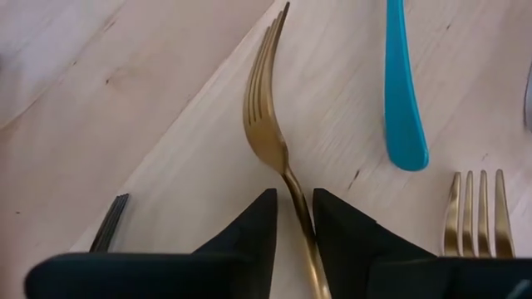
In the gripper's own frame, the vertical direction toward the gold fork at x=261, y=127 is up.
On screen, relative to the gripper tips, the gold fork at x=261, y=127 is higher.
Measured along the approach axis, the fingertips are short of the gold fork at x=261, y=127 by 0.7 cm.
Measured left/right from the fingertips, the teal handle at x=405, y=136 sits 4.4 cm to the right.
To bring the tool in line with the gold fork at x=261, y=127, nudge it left.
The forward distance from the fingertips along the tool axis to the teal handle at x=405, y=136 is 0.5 cm.
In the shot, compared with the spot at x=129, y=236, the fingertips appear higher.
